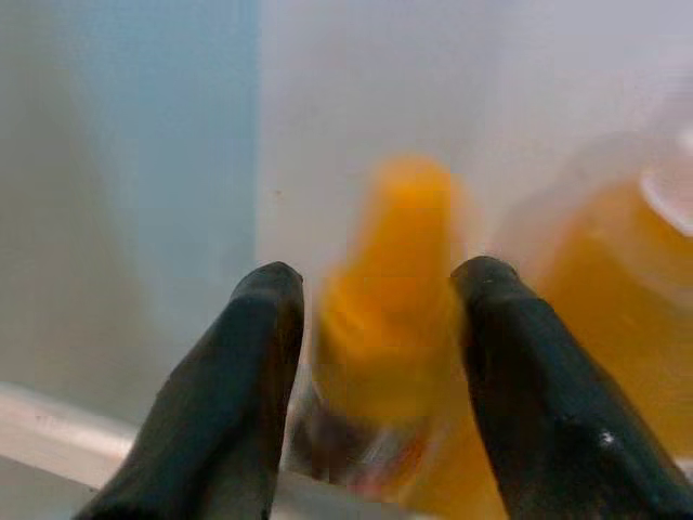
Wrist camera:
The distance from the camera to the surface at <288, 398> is 3 in.
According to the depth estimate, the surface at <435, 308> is 3 in from the camera.
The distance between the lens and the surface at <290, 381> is 3 in.
